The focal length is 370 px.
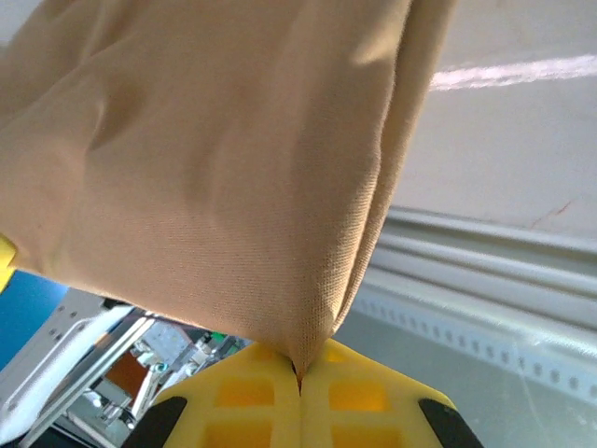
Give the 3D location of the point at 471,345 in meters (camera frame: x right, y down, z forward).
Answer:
(0.146, 0.102, 0.304)

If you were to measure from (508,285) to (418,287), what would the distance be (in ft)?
0.246

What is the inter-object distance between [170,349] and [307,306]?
939mm

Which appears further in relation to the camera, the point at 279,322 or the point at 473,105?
the point at 473,105

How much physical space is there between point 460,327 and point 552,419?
116 millimetres

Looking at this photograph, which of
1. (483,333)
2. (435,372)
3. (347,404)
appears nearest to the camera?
(347,404)

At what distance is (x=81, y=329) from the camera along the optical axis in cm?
42.4

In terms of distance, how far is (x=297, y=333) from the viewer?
82 millimetres

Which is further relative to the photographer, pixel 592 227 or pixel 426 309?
pixel 426 309

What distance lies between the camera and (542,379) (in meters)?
0.275

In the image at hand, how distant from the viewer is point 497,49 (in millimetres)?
143

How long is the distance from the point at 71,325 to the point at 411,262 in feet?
1.264

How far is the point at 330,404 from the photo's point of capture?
0.062m

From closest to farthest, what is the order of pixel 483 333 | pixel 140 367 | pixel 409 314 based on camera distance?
pixel 483 333, pixel 409 314, pixel 140 367

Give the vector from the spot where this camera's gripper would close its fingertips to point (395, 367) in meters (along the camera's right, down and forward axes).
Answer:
(0.120, 0.141, 0.352)

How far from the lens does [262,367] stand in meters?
0.074

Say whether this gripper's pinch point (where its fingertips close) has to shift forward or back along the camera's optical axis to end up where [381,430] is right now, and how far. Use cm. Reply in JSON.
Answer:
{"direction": "back", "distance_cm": 3.5}

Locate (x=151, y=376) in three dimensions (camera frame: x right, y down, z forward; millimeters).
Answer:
(-518, 544, 1299)

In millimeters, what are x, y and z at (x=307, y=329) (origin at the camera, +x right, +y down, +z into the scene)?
(2, 24, 82)

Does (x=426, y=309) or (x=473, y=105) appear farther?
(x=426, y=309)

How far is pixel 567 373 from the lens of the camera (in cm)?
25.1

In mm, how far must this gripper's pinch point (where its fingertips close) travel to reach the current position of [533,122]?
138

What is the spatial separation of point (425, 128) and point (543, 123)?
5.3 centimetres

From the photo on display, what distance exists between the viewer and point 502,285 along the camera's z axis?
0.233m

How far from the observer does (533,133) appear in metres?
0.157

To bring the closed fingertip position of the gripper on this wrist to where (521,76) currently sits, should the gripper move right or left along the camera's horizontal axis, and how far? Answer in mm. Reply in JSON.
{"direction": "right", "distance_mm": 88}

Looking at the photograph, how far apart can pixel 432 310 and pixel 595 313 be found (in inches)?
4.60
